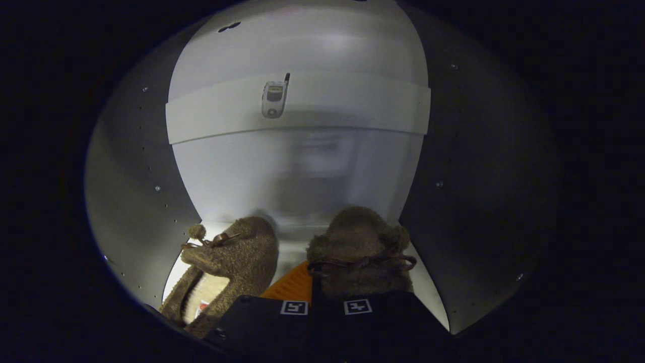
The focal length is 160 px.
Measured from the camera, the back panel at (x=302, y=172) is 19cm away.
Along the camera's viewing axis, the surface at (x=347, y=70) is 12cm out.
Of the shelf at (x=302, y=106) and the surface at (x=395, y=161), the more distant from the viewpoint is the surface at (x=395, y=161).
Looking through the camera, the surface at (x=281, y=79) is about 12cm away.
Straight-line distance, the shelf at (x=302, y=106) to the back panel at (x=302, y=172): 9cm.
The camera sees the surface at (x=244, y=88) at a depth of 12cm.
